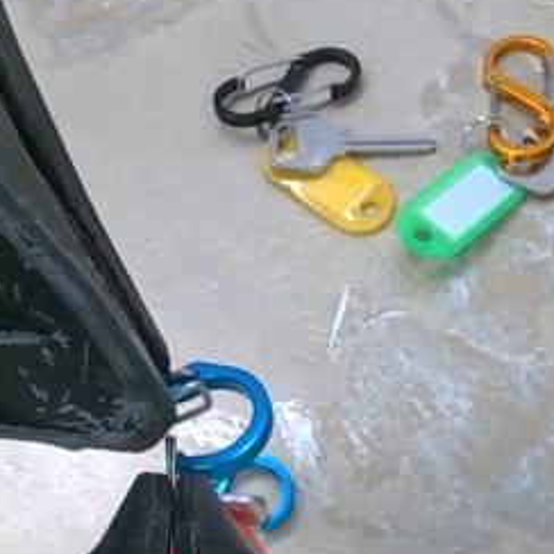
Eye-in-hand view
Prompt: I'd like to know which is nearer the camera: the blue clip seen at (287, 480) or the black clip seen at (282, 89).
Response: blue clip

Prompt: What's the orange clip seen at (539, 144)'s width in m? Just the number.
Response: 0.019

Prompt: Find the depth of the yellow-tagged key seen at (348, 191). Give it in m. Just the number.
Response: 0.282

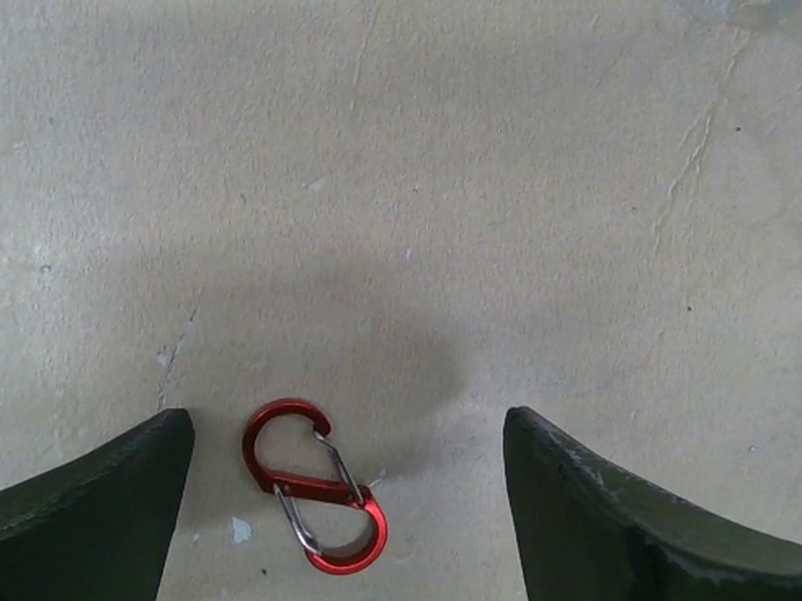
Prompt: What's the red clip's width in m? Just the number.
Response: 0.019

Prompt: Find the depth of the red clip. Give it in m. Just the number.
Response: 0.168

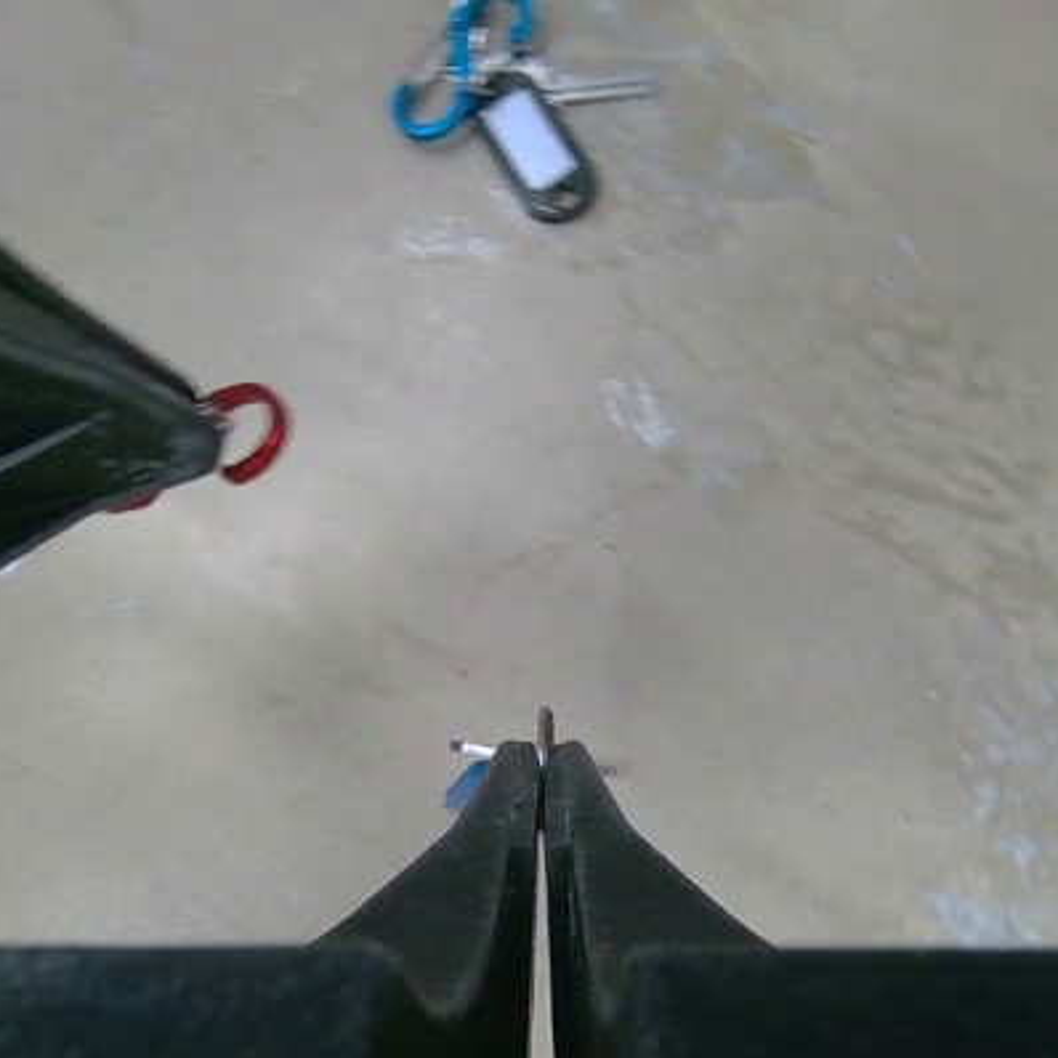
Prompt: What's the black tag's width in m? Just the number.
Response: 0.022

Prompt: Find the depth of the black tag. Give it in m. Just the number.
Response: 0.290

